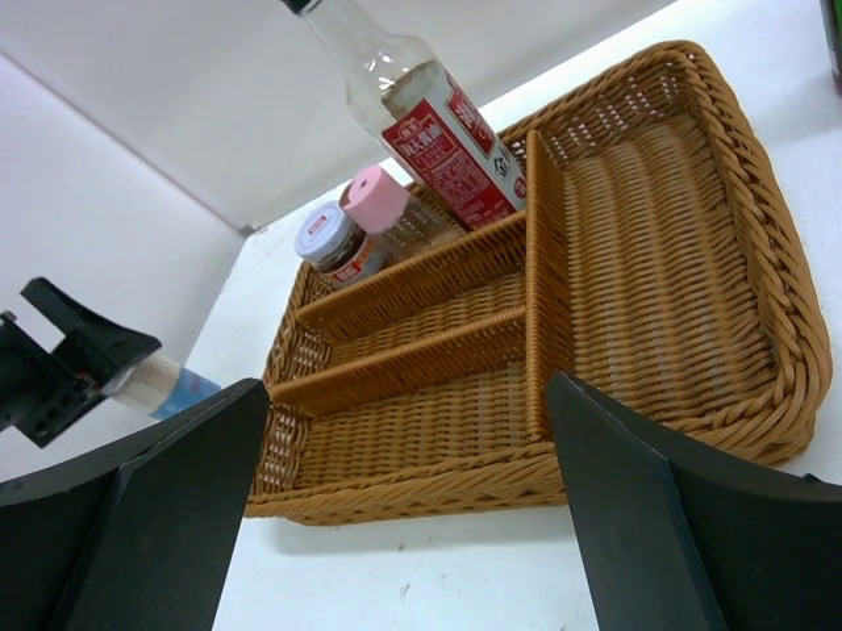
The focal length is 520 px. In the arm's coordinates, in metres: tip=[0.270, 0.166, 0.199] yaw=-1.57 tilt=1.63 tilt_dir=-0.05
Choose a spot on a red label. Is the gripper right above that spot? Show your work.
Red label: at (422, 138)
Spot straight below the gripper: (645, 556)
Gap right in the image ≈ -0.014 m
Gap up in the image ≈ 0.217 m
Image right, in the arm's axes = (cos(yaw), sin(yaw)) = (cos(-1.57), sin(-1.57)) = (0.001, -1.000)
Image up, in the arm's axes = (-sin(yaw), cos(yaw)) = (1.000, 0.001)
Move = gap right × image right + gap up × image up = -0.014 × (0.001, -1.000) + 0.217 × (1.000, 0.001) = (0.217, 0.014) m
New position = tip + move = (0.270, 0.166) + (0.217, 0.014) = (0.487, 0.180) m
Length of the move = √(0.217² + 0.014²) = 0.217 m
Lined up (within 0.02 m)? 0.217 ≥ 0.02, so no
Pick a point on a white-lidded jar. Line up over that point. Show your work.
White-lidded jar: at (332, 242)
Spot straight below the gripper: (645, 556)
Gap right in the image ≈ -0.148 m
Gap up in the image ≈ 0.265 m
Image right, in the arm's axes = (cos(yaw), sin(yaw)) = (cos(-1.57), sin(-1.57)) = (0.001, -1.000)
Image up, in the arm's axes = (-sin(yaw), cos(yaw)) = (1.000, 0.001)
Move = gap right × image right + gap up × image up = -0.148 × (0.001, -1.000) + 0.265 × (1.000, 0.001) = (0.265, 0.148) m
New position = tip + move = (0.270, 0.166) + (0.265, 0.148) = (0.535, 0.314) m
Length of the move = √(0.265² + 0.148²) = 0.304 m
Already lined up (within 0.02 m)? 0.304 ≥ 0.02, so no
